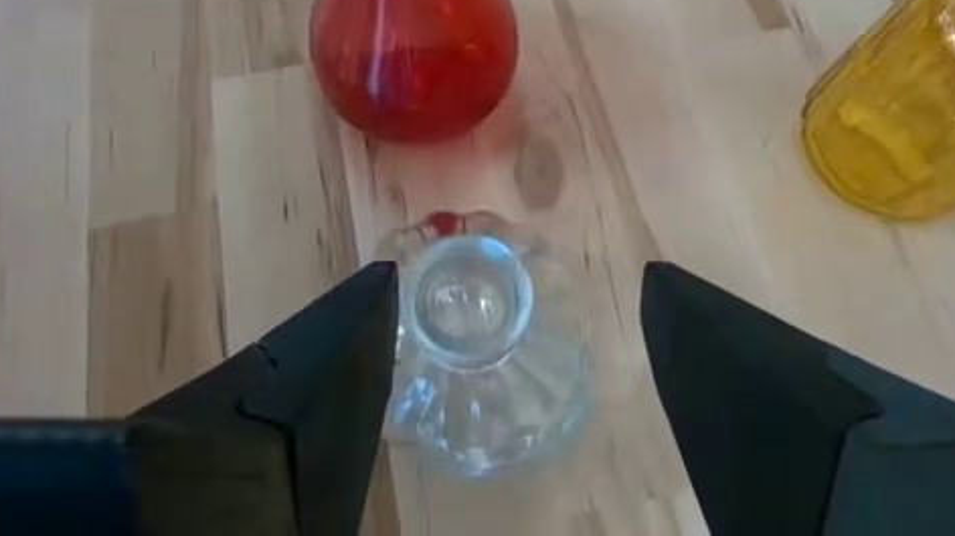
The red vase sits 9.5cm from the gripper's fingertips.
